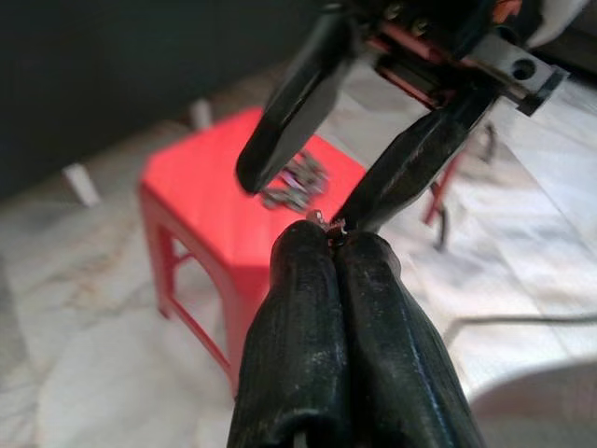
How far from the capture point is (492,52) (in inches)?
4.30

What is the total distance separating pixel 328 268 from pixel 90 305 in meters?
0.947

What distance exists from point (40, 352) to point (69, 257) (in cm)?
22.8

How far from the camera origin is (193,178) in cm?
52.4

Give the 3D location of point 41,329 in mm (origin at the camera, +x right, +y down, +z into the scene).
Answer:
(-570, 238, 831)

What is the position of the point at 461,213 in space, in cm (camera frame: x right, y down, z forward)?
(47.4, -2.4, 112.1)

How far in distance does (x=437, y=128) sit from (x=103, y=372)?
34.82 inches

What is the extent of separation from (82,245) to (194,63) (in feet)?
1.744

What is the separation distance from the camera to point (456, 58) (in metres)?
0.113

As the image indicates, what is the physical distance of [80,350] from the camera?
0.813 meters

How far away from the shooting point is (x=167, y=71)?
0.868 metres

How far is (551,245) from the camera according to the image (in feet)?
3.512

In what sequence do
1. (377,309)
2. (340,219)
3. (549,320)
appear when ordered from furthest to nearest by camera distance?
(549,320) > (340,219) > (377,309)

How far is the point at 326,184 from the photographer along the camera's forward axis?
0.527 m

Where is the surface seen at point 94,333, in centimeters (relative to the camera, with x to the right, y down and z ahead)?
(-45.4, 24.7, 83.2)

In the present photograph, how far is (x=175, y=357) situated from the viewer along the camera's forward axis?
0.815 m

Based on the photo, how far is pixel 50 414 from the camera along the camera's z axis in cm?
74.0

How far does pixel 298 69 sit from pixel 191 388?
80.0cm

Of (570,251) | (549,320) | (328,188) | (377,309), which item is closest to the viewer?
(377,309)

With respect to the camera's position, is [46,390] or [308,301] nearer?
[308,301]

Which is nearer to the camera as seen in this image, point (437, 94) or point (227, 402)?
point (437, 94)

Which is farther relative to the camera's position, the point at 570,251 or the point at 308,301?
the point at 570,251

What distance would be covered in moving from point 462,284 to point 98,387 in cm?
86.9
